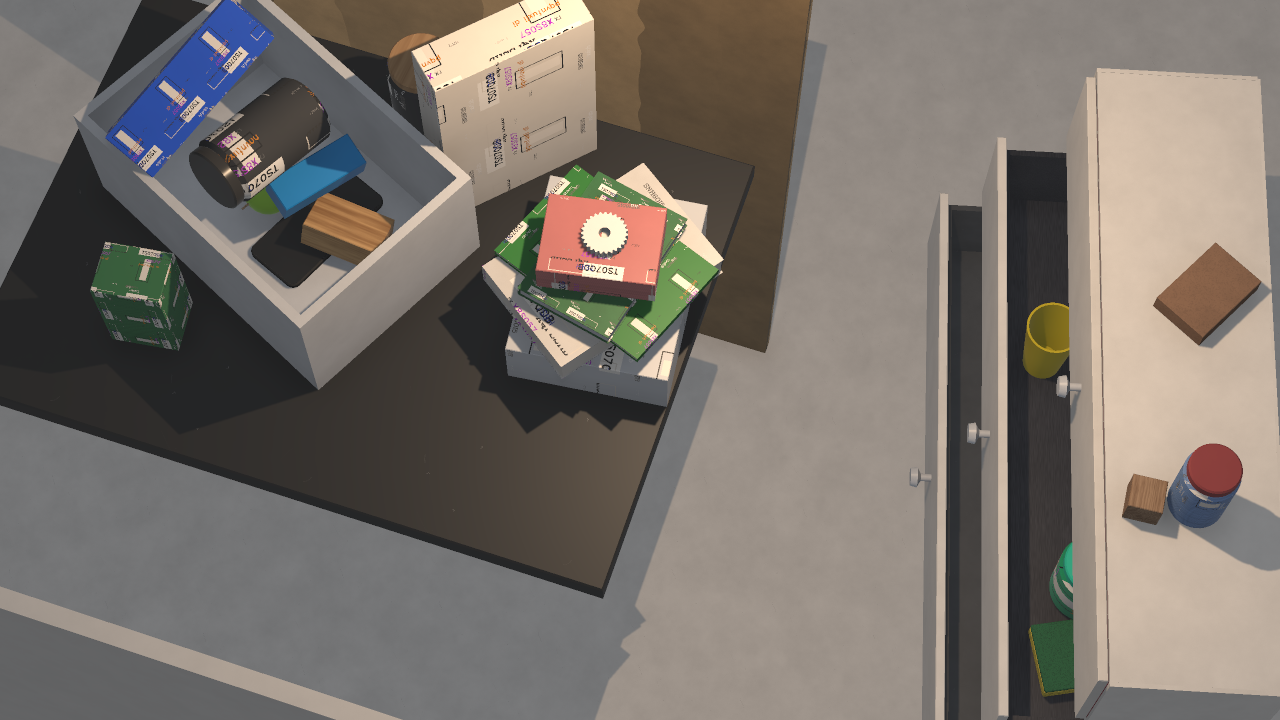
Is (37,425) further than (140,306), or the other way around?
(37,425)

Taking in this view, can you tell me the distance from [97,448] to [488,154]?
47.28 inches

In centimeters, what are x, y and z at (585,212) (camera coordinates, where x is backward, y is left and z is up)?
(-266.6, 6.1, 16.4)

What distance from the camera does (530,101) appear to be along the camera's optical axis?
271.7 cm

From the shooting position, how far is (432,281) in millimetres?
2808

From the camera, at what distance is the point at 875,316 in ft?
12.466

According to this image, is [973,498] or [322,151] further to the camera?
[973,498]

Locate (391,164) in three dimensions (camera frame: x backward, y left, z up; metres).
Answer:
(-2.840, 0.294, 0.231)

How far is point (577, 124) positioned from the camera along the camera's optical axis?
2.821 m

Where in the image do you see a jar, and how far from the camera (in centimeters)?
(260,142), 270.5 centimeters

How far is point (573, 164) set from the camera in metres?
2.891

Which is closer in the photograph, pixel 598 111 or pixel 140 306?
pixel 140 306

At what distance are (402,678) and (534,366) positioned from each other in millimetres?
970

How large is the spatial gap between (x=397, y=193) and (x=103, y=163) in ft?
1.131

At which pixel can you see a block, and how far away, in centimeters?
[316, 176], 277.7 centimeters

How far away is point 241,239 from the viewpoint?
284.5 cm

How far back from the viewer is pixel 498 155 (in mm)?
2788

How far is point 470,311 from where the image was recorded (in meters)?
2.811

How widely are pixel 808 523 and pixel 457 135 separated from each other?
117.7 cm
